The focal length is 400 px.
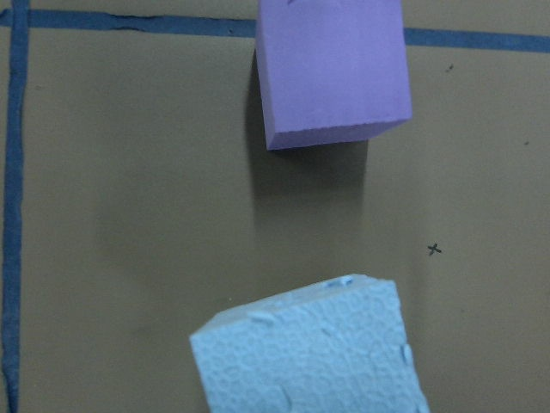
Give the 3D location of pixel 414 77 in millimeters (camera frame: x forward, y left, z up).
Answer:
(231, -80, 74)

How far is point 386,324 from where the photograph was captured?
118 millimetres

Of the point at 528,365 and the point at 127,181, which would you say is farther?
the point at 528,365

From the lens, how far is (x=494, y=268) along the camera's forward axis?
237mm

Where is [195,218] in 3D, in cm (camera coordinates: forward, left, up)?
(22.1, 4.5, -0.7)

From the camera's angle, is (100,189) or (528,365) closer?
(100,189)

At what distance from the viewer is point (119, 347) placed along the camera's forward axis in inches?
8.59

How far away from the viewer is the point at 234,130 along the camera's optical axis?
0.222 meters

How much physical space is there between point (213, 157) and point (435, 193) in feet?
0.426

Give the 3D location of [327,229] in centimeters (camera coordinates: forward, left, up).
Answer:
(22.7, -3.0, -1.4)

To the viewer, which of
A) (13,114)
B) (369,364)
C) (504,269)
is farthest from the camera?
(504,269)

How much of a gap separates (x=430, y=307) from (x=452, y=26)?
0.165m

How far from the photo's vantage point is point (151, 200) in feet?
0.717

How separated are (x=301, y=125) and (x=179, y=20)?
10.8 centimetres

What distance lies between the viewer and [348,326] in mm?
119

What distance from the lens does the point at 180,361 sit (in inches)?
8.71

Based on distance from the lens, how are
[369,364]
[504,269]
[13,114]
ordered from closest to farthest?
[369,364], [13,114], [504,269]

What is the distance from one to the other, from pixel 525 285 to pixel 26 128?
0.299 m

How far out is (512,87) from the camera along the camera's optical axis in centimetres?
23.6

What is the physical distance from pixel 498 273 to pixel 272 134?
0.163 m

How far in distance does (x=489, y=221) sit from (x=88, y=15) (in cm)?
25.5

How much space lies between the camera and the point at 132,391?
8.63 inches
